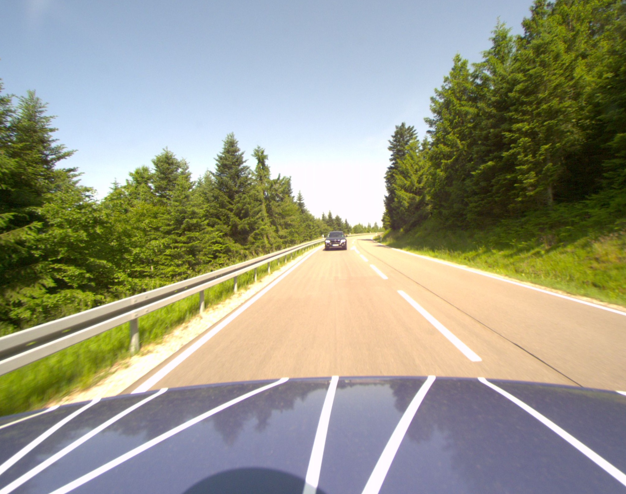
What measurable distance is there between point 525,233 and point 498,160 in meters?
4.43

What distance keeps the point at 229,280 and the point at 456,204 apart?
17.6 metres

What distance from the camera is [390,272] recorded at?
11.2m

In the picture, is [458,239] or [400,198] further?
[400,198]

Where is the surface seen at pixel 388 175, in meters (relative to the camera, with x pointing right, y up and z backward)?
(12.08, 11.37, -43.78)

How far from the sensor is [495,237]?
14752 millimetres

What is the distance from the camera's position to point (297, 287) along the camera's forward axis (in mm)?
9066

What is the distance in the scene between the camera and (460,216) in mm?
19851

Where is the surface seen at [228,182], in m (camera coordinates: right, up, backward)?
(-7.95, 6.24, -27.72)

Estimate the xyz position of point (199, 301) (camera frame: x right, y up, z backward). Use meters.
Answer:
(-2.55, -1.24, -6.79)

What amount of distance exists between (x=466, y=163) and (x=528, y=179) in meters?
7.91

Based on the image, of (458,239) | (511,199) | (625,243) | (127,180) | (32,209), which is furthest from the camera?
(127,180)

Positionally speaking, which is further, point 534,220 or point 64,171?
point 64,171

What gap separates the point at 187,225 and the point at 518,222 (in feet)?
61.8

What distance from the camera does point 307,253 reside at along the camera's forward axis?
23.4m

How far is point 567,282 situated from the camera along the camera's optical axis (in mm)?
8271

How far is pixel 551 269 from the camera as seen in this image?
9.30 meters

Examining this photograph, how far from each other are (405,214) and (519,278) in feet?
90.1

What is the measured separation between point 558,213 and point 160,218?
889 inches

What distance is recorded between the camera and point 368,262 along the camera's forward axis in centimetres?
1505

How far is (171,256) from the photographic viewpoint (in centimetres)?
1762

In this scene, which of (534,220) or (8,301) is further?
(534,220)

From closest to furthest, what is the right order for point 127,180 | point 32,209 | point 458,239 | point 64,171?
point 32,209 < point 64,171 < point 458,239 < point 127,180
